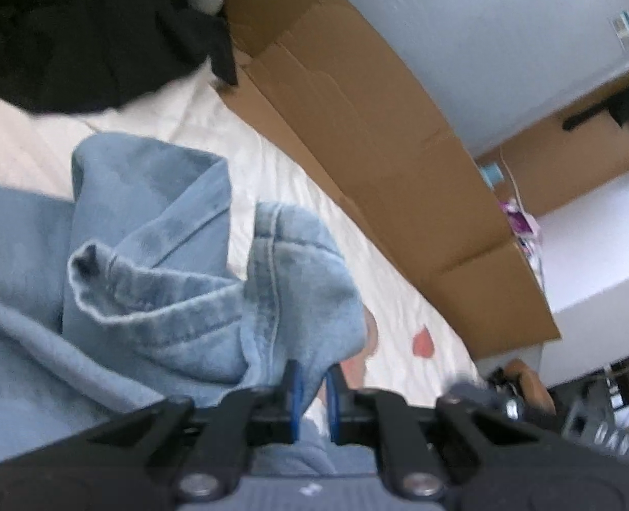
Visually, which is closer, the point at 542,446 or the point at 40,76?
the point at 542,446

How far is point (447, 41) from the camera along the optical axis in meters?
0.47

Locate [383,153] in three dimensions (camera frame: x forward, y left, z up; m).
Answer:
(0.577, -0.109, 0.161)

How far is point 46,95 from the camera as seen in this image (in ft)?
0.74

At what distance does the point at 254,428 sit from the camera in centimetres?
8.7

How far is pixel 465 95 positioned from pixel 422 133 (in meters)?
0.09

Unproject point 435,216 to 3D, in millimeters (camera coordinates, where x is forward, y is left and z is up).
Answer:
(600, -198, 66)

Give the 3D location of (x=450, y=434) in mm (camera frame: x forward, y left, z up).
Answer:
(80, -33, -42)

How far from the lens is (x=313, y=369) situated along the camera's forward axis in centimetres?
12.6

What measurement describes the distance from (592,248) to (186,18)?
77.7 cm

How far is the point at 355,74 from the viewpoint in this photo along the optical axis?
20.62 inches

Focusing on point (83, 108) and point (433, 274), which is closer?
point (83, 108)

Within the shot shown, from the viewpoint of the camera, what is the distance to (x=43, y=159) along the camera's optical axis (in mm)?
219

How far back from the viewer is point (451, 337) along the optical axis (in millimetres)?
626

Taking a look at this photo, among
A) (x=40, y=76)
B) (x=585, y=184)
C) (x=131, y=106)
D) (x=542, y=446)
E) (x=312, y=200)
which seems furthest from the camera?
(x=585, y=184)

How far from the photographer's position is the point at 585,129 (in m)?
0.62

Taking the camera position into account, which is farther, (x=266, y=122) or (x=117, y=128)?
(x=266, y=122)

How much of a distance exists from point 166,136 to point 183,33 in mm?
101

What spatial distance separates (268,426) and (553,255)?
78.6 cm

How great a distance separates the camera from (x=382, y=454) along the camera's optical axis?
0.226 feet

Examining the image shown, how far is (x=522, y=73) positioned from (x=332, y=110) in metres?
0.30

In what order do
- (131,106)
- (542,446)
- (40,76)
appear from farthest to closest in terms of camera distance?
(131,106) > (40,76) > (542,446)

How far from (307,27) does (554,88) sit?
1.264ft
